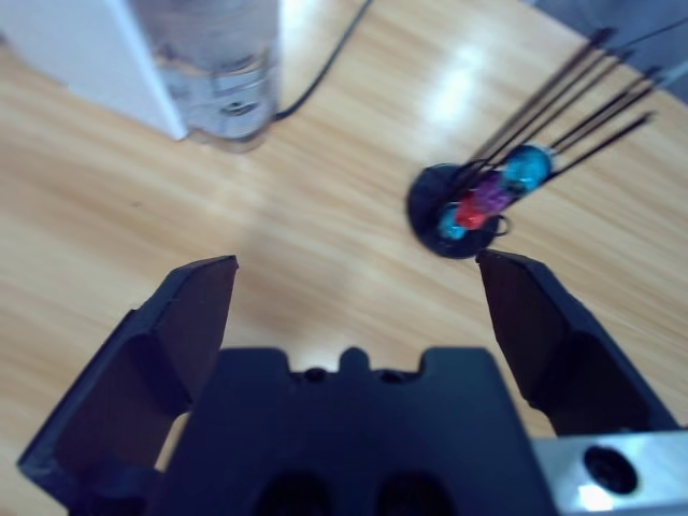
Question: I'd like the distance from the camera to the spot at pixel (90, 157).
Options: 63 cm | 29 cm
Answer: 29 cm

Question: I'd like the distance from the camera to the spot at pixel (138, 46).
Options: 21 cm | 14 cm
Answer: 21 cm

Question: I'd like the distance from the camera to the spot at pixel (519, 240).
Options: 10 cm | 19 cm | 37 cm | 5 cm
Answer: 37 cm

